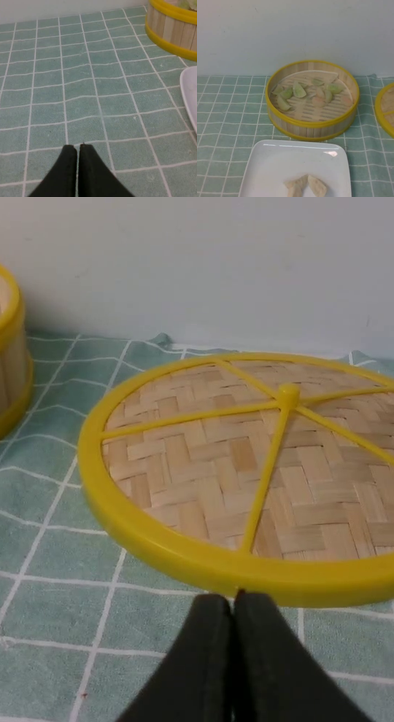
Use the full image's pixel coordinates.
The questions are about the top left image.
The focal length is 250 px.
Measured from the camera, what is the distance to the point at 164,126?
12.08 inches

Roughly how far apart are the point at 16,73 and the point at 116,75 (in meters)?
0.162

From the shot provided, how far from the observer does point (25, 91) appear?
362mm

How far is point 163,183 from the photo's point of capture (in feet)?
0.829

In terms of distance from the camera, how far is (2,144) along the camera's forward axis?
28.9cm

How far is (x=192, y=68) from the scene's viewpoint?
348mm

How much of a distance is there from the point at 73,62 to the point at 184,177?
9.68 inches

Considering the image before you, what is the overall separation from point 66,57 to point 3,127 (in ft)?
0.578

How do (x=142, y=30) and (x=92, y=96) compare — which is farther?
(x=142, y=30)

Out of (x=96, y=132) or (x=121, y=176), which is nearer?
(x=121, y=176)

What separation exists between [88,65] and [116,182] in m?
0.335

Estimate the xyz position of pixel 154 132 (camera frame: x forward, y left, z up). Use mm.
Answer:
(300, -65, -40)

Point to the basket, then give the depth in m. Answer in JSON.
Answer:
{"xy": [191, 35], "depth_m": 0.380}

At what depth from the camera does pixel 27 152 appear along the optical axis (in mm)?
281

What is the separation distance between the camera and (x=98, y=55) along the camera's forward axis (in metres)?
0.428

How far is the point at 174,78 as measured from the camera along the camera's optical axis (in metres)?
0.374

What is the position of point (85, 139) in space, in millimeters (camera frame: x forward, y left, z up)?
(293, 15, -49)

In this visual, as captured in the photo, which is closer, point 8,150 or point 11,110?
point 8,150
